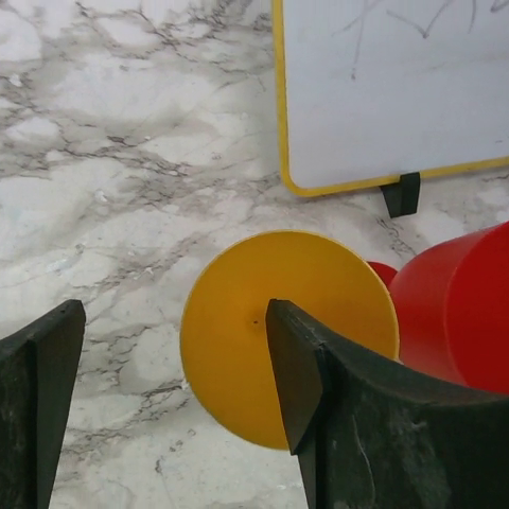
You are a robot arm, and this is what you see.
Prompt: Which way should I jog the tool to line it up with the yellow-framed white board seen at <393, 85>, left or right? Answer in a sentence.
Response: I'd say right.

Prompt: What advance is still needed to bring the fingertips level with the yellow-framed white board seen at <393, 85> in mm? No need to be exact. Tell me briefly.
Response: Around 174 mm forward.

